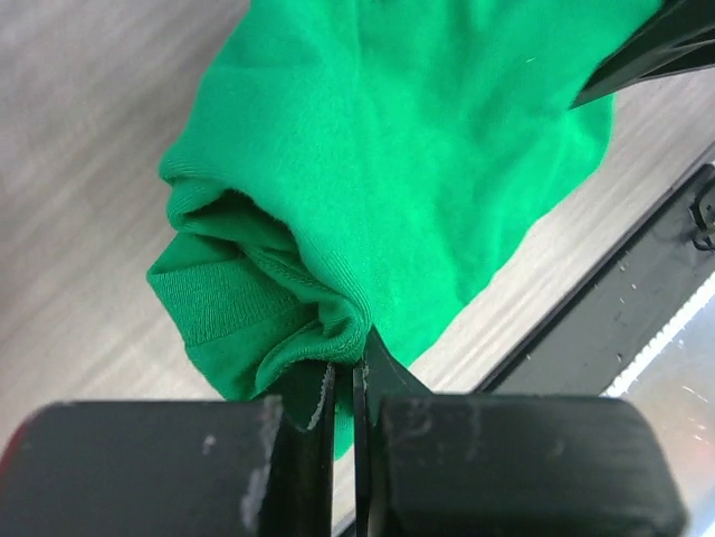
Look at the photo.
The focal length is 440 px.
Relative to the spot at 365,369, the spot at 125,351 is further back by 17.2 cm.
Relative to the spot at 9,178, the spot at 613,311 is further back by 18.9 cm.
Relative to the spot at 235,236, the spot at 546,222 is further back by 23.6 cm.
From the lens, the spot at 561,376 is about 41.0 cm away.
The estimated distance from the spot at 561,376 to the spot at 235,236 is 37.9 cm.
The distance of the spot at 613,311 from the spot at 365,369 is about 40.1 cm.
